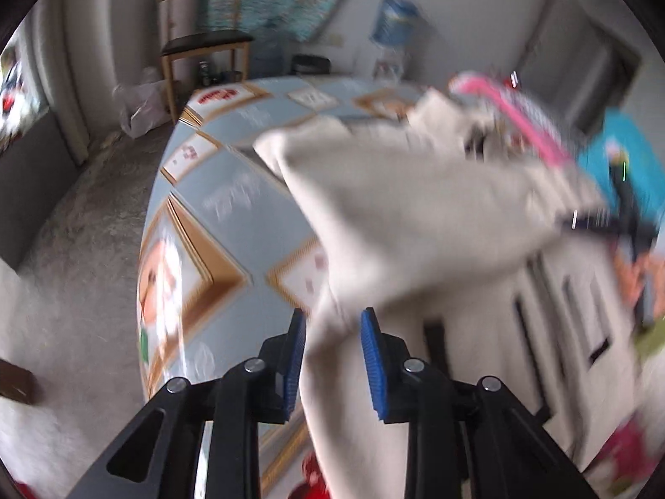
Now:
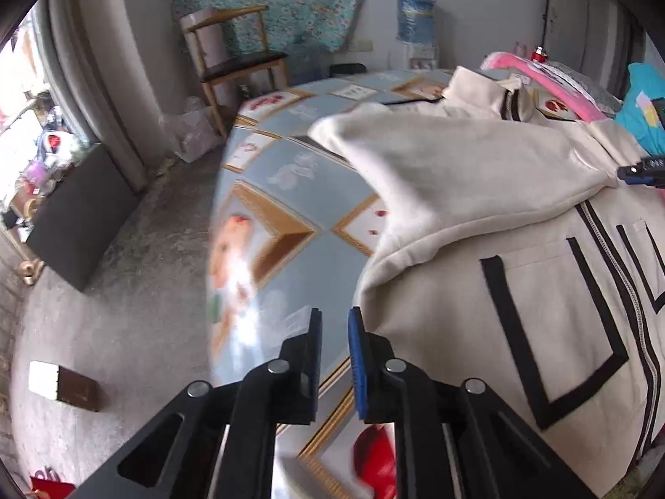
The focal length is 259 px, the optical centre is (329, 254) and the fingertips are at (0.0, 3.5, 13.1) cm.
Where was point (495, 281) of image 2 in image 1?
[434, 349]
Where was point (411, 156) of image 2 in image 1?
[361, 193]
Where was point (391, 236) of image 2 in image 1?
[331, 292]
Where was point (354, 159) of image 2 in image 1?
[298, 192]
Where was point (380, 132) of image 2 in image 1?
[331, 158]
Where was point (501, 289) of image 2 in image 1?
[440, 355]
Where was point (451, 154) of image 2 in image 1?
[406, 193]
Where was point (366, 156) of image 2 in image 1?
[312, 190]
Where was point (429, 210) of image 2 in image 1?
[373, 264]
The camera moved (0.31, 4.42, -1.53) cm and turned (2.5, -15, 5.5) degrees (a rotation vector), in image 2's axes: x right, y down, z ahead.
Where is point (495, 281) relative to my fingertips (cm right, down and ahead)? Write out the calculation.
Match in image 1: (434, 349)
Lens distortion: too large to triangulate
Depth by eye ~ 14.6 cm
Right of the camera ~ 11.0 cm
Down from the camera ~ 1.8 cm
From the fingertips = (right, down, depth) - fingertips = (11.0, 1.8, 14.6) - (0.0, 3.5, 13.1) = (11.0, -1.7, 1.5) cm
Would the fingertips close on that exact spot? no
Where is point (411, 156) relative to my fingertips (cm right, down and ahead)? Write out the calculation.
Match in image 1: (361, 193)
Lens distortion: too large to triangulate
Depth by eye ~ 21.1 cm
Right of the camera ~ 7.3 cm
Down from the camera ~ -8.8 cm
From the fingertips = (right, down, depth) - fingertips = (7.3, -8.8, 21.1) - (0.0, 3.5, 13.1) = (7.3, -12.3, 8.0) cm
Would the fingertips close on that exact spot? no
